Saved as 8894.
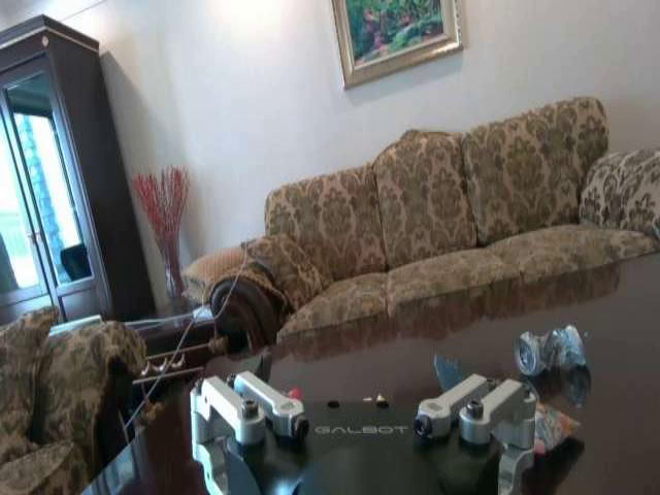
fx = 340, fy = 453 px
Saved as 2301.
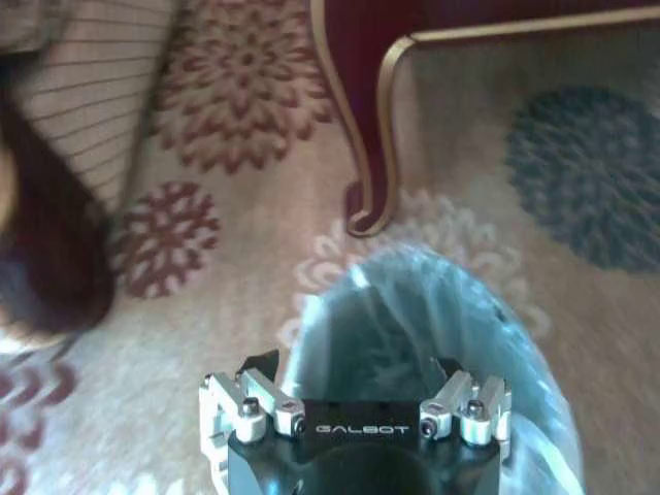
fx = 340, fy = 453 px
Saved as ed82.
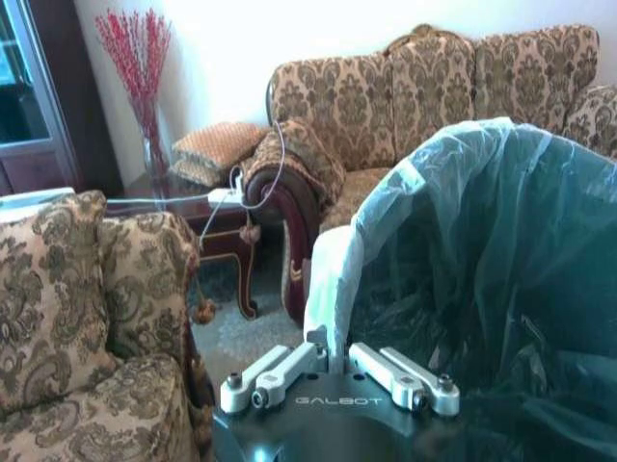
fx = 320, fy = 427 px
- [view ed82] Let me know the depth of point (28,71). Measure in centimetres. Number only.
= 165
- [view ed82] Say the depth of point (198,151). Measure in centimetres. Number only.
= 172
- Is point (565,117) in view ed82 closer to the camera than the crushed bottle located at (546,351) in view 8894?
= nope
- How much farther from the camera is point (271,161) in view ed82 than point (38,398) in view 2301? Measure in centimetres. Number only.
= 79
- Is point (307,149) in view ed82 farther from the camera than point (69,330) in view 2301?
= yep
